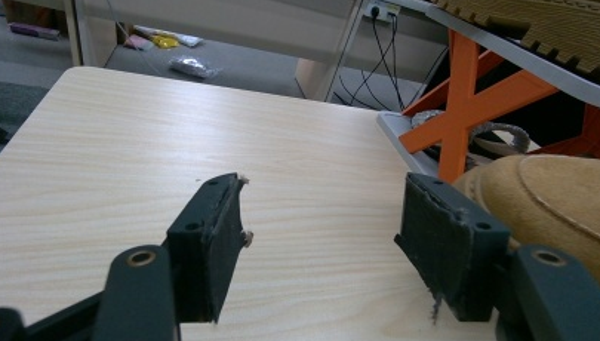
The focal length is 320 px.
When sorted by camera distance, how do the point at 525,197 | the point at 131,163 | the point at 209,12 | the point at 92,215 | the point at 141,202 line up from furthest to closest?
the point at 209,12 → the point at 131,163 → the point at 141,202 → the point at 92,215 → the point at 525,197

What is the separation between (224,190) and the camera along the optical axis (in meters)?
0.091

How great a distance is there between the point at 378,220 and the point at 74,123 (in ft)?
1.024

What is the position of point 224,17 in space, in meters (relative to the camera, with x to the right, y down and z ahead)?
(-0.345, -0.701, 1.467)

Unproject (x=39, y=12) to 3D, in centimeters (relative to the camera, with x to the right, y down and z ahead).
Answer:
(-146.5, -88.7, 178.5)

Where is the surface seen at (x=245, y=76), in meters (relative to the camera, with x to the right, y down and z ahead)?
(-0.352, -0.605, 2.071)

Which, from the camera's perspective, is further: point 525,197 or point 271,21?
point 271,21

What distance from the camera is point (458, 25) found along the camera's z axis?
35.7 centimetres

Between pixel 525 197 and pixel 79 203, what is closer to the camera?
pixel 525 197

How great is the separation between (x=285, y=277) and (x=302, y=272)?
16 mm

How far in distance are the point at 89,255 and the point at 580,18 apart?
1.329ft

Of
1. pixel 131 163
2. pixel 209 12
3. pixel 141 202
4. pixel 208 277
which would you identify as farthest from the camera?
pixel 209 12

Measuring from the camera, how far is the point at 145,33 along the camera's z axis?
208.5cm

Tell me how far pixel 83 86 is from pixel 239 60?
6.684ft

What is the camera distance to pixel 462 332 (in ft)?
0.810

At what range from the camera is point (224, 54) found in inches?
89.60

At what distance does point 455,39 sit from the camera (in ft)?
1.224

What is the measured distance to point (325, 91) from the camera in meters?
1.831

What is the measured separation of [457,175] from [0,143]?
4.451ft

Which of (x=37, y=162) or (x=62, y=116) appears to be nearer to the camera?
(x=37, y=162)

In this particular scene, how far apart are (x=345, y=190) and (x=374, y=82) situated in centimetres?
210.3

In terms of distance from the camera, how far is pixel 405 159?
0.434m

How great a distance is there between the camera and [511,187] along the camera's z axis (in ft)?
0.598
